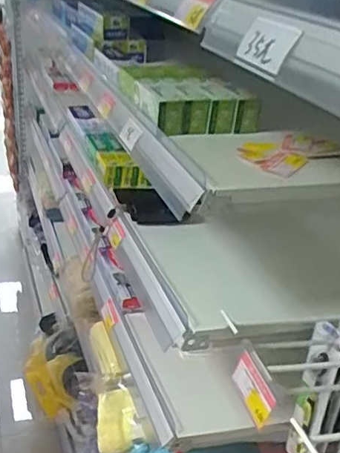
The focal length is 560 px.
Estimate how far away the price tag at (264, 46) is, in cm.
42.4
